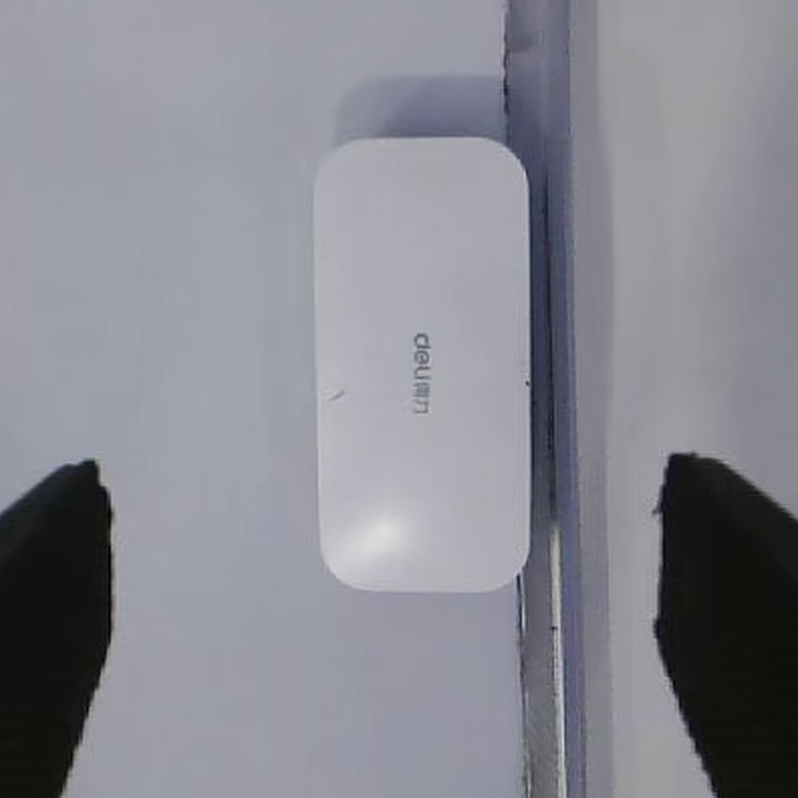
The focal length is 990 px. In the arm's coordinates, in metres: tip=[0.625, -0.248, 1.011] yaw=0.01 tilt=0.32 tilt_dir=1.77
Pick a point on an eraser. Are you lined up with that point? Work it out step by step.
Eraser: pixel (422, 365)
Spot straight below the gripper: (403, 348)
Error right in the image ≈ 0.005 m
Error up in the image ≈ -0.004 m
Image right, in the arm's axes = (cos(yaw), sin(yaw)) = (cos(0.01), sin(0.01)) = (1.000, 0.010)
Image up, in the arm's axes = (-sin(yaw), cos(yaw)) = (-0.010, 1.000)
Move = error right · image right + error up · image up = 0.005 · (1.000, 0.010) + (-0.004) · (-0.010, 1.000) = (0.005, -0.004) m
Target = tip + move = (0.625, -0.248) + (0.005, -0.004) = (0.630, -0.252) m
Distance to move = √(0.005² + (-0.004)²) = 0.006 m
Lined up (within 0.02 m)? 0.006 < 0.02, so yes
